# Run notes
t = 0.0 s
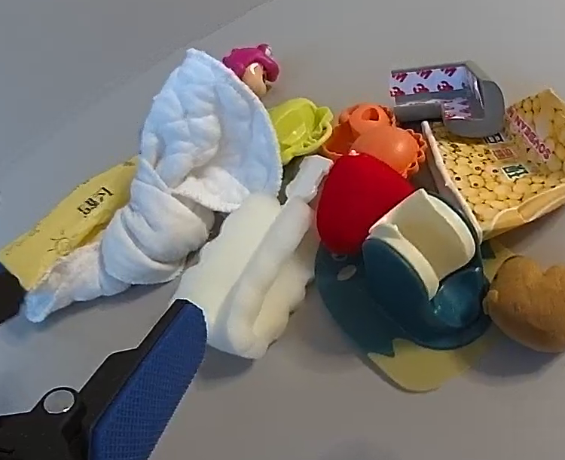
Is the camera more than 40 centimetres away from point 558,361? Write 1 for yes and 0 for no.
0
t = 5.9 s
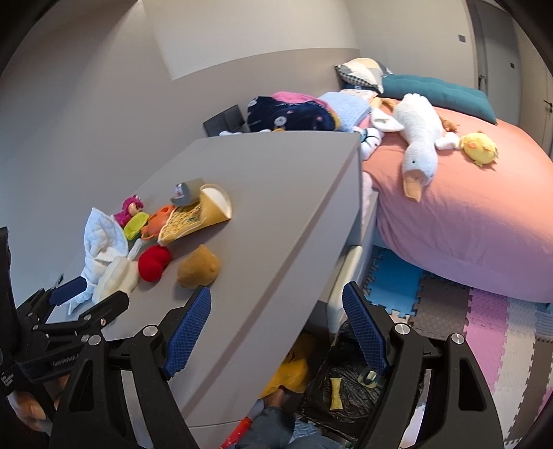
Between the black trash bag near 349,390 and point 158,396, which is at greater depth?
The black trash bag near 349,390 is deeper.
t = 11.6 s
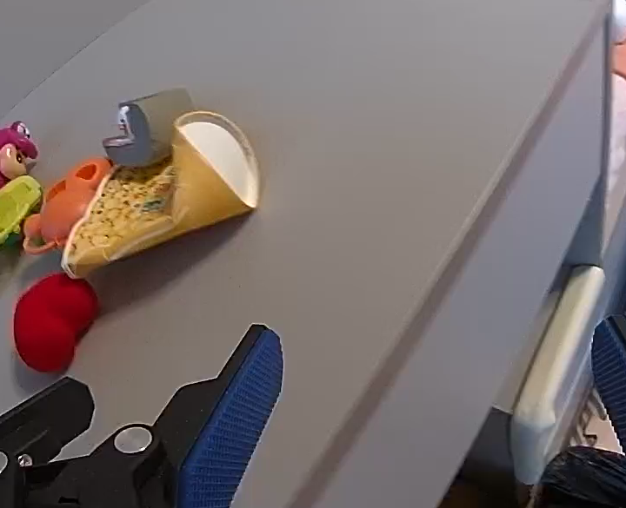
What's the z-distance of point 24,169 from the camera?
Depth: 35.2 centimetres.
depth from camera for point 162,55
Roughly 41.7 centimetres from the viewpoint.
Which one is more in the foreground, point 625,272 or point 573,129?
Point 573,129 is closer to the camera.
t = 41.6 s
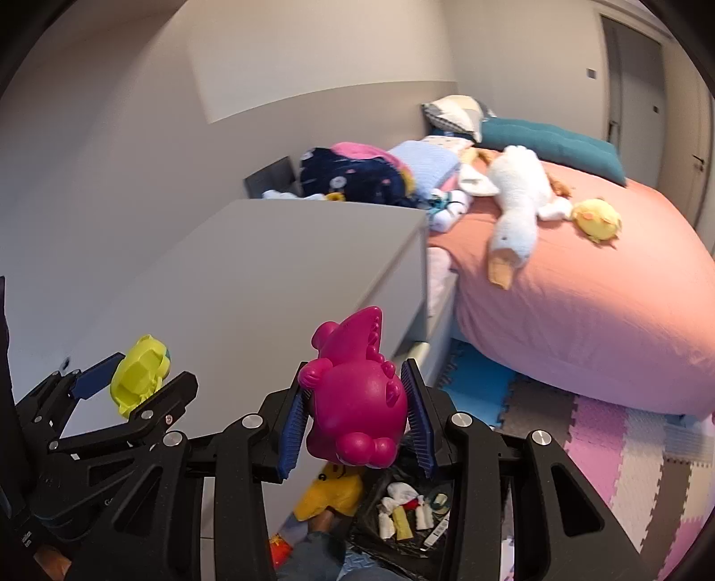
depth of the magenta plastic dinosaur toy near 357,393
Roughly 8.7 centimetres from the viewpoint.
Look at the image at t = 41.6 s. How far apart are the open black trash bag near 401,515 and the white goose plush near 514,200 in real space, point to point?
It's about 104.1 centimetres.
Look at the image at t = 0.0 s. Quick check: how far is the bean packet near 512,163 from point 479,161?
Somewhere around 1.7 centimetres.
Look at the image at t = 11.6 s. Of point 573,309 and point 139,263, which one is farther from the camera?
Point 573,309, it's more distant.
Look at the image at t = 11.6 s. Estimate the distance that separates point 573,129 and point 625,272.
Just about 63.3 centimetres.
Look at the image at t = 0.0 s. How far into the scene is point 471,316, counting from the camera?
Looks like 17.8 centimetres.
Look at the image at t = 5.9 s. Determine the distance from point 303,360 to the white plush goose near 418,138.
Around 97.6 centimetres, point to point.
